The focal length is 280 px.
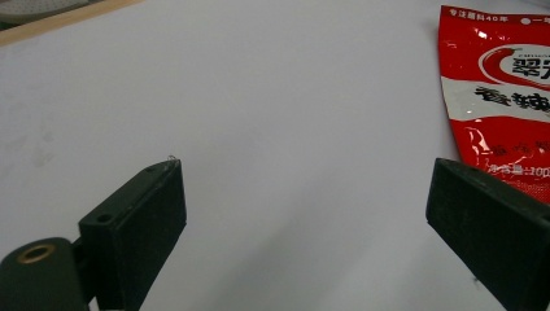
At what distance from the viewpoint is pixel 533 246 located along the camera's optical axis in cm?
6.2

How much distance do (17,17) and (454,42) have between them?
186.2 cm

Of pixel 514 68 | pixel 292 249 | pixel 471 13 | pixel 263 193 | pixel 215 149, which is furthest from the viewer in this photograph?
pixel 471 13

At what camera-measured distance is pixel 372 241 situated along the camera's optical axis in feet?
0.518

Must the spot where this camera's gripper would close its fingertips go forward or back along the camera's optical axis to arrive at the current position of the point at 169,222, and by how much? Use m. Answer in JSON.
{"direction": "back", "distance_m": 0.032}

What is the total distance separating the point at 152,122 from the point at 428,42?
0.903ft

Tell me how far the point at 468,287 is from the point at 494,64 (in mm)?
208

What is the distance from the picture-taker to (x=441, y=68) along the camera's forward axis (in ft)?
0.828

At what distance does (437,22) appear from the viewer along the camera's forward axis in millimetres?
309

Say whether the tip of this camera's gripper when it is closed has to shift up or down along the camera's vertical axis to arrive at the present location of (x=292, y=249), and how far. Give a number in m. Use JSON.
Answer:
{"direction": "down", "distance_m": 0.045}

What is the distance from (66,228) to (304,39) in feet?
0.838

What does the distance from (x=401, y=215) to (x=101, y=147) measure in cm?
20.8

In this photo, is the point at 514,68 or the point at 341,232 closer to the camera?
the point at 341,232

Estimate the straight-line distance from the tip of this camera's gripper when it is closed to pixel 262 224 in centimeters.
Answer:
6.4

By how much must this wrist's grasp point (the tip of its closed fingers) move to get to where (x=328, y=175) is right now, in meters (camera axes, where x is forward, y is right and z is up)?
(0.072, 0.026, -0.006)

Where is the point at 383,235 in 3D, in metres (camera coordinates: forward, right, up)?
(0.160, 0.062, -0.045)

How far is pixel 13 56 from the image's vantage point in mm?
272

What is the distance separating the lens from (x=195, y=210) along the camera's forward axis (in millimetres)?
171

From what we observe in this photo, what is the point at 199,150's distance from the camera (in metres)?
0.200

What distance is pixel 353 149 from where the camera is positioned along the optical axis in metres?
0.199

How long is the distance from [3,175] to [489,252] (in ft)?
0.867

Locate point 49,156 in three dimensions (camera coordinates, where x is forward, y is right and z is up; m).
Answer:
(0.197, -0.159, 0.000)

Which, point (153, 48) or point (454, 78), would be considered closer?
point (454, 78)

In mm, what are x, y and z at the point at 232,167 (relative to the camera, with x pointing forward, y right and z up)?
(190, -29, -8)

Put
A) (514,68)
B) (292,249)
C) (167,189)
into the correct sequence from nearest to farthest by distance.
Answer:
(167,189)
(292,249)
(514,68)

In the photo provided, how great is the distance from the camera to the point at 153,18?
1.040ft
